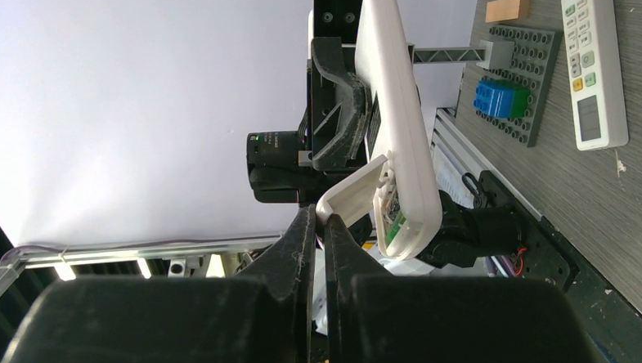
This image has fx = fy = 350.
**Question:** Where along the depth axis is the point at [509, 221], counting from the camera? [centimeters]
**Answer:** It's roughly 42.5 centimeters from the lens.

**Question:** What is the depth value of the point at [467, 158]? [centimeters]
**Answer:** It's roughly 57.7 centimeters from the lens.

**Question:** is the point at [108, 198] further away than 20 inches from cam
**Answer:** Yep.

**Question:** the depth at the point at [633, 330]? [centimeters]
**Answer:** It's 29.5 centimeters away.

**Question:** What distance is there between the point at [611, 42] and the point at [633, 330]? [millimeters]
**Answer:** ~246 millimeters

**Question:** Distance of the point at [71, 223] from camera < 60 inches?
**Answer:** Yep.

